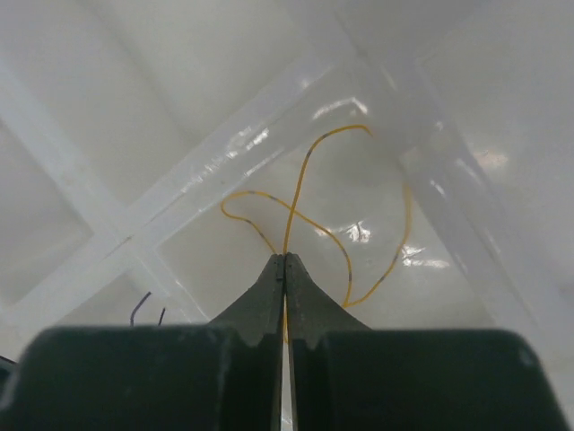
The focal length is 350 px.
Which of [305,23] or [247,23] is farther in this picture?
[247,23]

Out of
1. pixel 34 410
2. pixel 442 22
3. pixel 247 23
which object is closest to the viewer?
pixel 34 410

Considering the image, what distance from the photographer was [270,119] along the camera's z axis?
119mm

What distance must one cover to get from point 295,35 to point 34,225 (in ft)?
0.690

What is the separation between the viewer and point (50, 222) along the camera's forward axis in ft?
0.810

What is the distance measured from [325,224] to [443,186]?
0.102 m

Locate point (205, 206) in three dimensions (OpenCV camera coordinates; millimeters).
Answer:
(-33, -5, 139)

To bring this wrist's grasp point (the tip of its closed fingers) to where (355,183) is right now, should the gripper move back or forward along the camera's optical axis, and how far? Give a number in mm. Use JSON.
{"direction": "forward", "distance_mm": 45}

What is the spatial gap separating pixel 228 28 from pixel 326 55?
9.9cm

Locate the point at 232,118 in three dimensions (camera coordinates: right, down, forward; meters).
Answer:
(-0.020, -0.036, 0.124)

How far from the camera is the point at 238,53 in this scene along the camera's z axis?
7.28 inches

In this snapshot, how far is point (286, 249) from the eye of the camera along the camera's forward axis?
220 mm

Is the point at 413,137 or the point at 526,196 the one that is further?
the point at 526,196

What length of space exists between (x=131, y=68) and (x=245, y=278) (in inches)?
5.42

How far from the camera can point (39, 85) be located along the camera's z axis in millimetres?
144

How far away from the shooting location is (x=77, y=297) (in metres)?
0.182

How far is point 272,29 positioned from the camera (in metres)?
0.175

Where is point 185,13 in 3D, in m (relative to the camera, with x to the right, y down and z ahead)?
(-0.055, -0.110, 0.185)

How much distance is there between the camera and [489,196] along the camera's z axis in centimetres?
17.5

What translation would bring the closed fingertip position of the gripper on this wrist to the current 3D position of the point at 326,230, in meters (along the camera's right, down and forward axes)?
(0.024, -0.012, 0.060)

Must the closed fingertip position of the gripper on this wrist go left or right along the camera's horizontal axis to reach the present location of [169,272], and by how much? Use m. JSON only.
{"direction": "left", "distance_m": 0.052}

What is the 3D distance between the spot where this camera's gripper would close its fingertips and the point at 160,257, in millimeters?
55

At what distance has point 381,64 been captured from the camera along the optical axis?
0.338ft

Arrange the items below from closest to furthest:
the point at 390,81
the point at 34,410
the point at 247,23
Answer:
the point at 34,410 < the point at 390,81 < the point at 247,23

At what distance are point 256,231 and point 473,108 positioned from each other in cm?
13.5

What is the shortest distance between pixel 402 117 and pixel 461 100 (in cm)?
7.8

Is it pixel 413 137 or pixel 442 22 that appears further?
pixel 442 22
